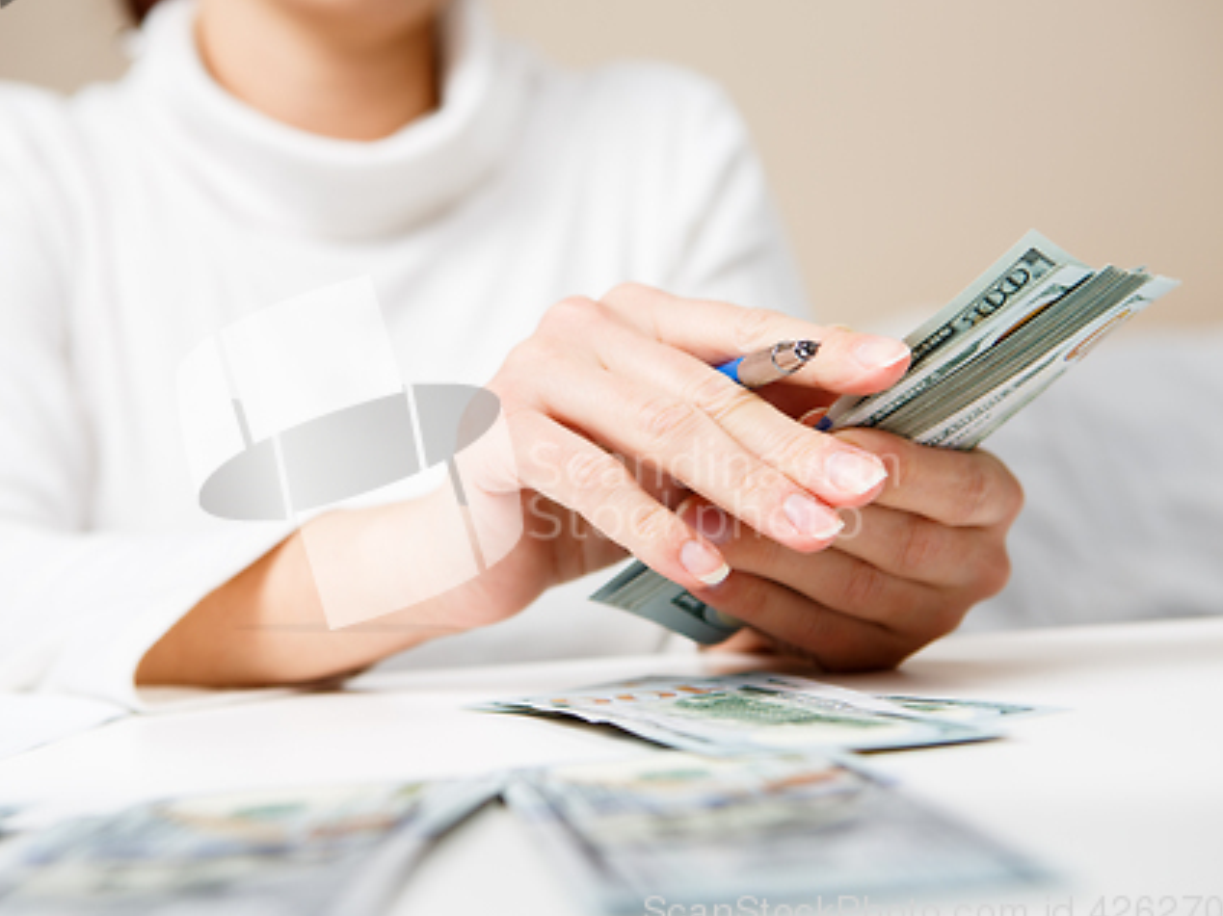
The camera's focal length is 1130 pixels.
I'm curious how long the banknote near <955, 382> is.
14.0 cm.
